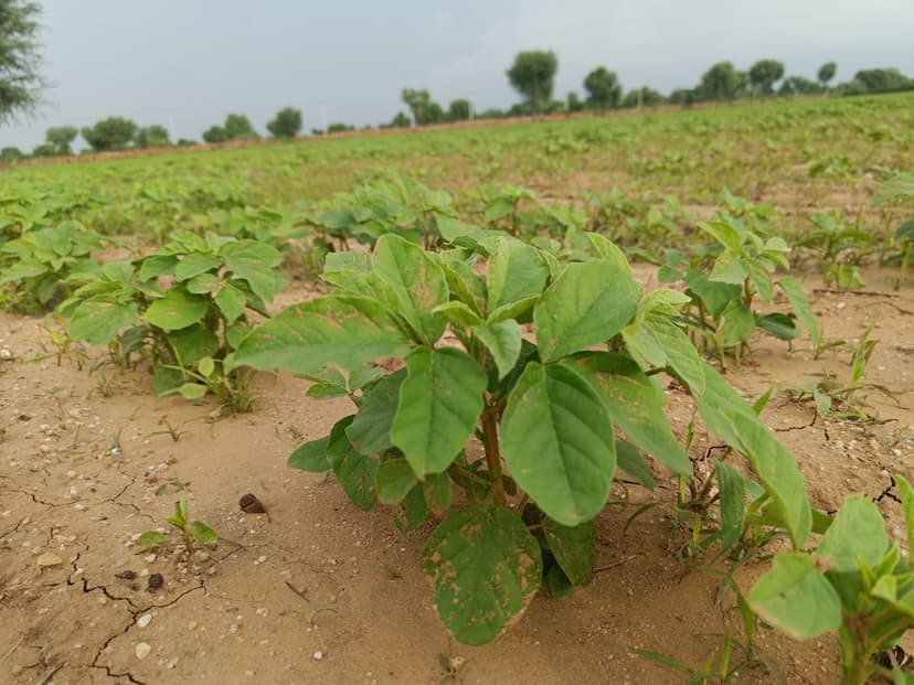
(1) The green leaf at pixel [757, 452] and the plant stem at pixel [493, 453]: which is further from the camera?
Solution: The plant stem is the farther one.
